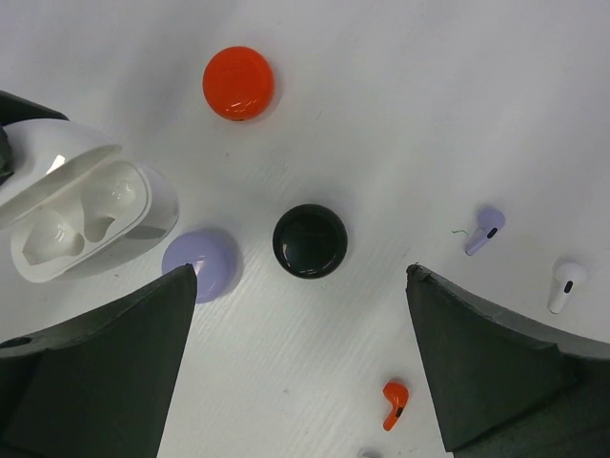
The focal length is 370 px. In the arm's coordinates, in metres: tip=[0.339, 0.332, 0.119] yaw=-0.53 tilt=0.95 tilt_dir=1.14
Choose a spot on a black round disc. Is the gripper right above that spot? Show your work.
Black round disc: at (310, 236)
Going straight down, the gripper lands at: (319, 264)
Error right in the image ≈ -0.006 m
Error up in the image ≈ 0.018 m
Image right, in the arm's axes = (cos(yaw), sin(yaw)) = (cos(-0.53), sin(-0.53)) = (0.863, -0.506)
Image up, in the arm's axes = (-sin(yaw), cos(yaw)) = (0.506, 0.863)
Move = error right × image right + error up × image up = -0.006 × (0.863, -0.506) + 0.018 × (0.506, 0.863) = (0.004, 0.019) m
Target = tip + move = (0.339, 0.332) + (0.004, 0.019) = (0.343, 0.351) m
Length of the move = √(0.004² + 0.019²) = 0.019 m
Lined up (within 0.02 m)? 0.019 < 0.02, so yes
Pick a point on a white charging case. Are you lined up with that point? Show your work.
White charging case: at (88, 209)
Going straight down, the gripper lands at: (319, 264)
Error right in the image ≈ -0.050 m
Error up in the image ≈ 0.020 m
Image right, in the arm's axes = (cos(yaw), sin(yaw)) = (cos(-0.53), sin(-0.53)) = (0.863, -0.506)
Image up, in the arm's axes = (-sin(yaw), cos(yaw)) = (0.506, 0.863)
Move = error right × image right + error up × image up = -0.050 × (0.863, -0.506) + 0.020 × (0.506, 0.863) = (-0.033, 0.043) m
Target = tip + move = (0.339, 0.332) + (-0.033, 0.043) = (0.306, 0.375) m
Length of the move = √((-0.033)² + 0.043²) = 0.054 m
Lined up (within 0.02 m)? 0.054 ≥ 0.02, so no
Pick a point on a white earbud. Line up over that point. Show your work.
White earbud: at (570, 274)
Going straight down, the gripper lands at: (319, 264)
Error right in the image ≈ 0.158 m
Error up in the image ≈ -0.006 m
Image right, in the arm's axes = (cos(yaw), sin(yaw)) = (cos(-0.53), sin(-0.53)) = (0.863, -0.506)
Image up, in the arm's axes = (-sin(yaw), cos(yaw)) = (0.506, 0.863)
Move = error right × image right + error up × image up = 0.158 × (0.863, -0.506) + (-0.006) × (0.506, 0.863) = (0.133, -0.085) m
Target = tip + move = (0.339, 0.332) + (0.133, -0.085) = (0.472, 0.247) m
Length of the move = √(0.133² + (-0.085)²) = 0.158 m
Already lined up (within 0.02 m)? 0.158 ≥ 0.02, so no
